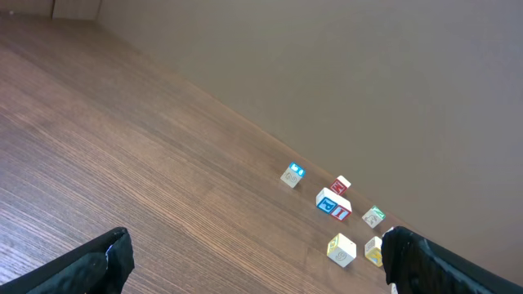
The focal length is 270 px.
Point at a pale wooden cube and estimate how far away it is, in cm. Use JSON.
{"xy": [373, 246], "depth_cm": 44.1}
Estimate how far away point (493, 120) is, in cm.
51.9
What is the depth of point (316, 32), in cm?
52.5
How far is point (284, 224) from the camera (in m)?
0.394
